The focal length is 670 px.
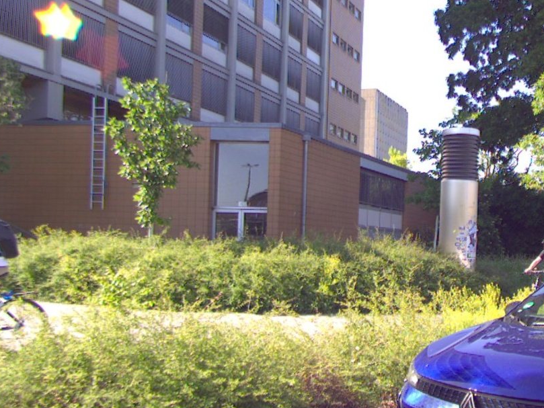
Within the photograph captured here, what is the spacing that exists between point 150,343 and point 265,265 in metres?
8.72

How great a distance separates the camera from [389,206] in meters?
30.5

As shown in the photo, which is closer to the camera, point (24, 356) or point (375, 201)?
point (24, 356)

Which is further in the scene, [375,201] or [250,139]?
[375,201]

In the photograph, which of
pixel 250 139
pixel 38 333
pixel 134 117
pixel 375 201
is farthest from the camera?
pixel 375 201

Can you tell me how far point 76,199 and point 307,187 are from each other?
26.5ft

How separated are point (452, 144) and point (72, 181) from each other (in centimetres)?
1403

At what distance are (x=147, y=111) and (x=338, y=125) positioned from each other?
135 ft

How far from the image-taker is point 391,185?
30433 mm

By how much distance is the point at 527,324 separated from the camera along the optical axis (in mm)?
3705

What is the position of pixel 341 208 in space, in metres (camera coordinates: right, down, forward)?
(2.70, 0.16, 25.58)

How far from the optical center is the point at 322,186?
79.5 feet

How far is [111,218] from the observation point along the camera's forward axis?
2403 cm

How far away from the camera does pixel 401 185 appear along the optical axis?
105ft

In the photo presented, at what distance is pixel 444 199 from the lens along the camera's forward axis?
53.7 feet

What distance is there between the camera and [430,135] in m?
21.0

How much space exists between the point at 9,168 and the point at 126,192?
4778 millimetres

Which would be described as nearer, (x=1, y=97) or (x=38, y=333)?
(x=38, y=333)

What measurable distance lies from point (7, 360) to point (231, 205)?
18856 millimetres

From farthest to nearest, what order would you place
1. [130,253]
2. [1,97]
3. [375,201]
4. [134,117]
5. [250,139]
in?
1. [375,201]
2. [250,139]
3. [1,97]
4. [134,117]
5. [130,253]

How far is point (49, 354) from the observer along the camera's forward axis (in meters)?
4.91

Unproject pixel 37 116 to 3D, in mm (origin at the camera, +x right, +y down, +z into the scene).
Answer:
(-9441, -3377, 29472)

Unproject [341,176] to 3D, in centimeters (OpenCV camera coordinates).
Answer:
(270, -100, 2559)
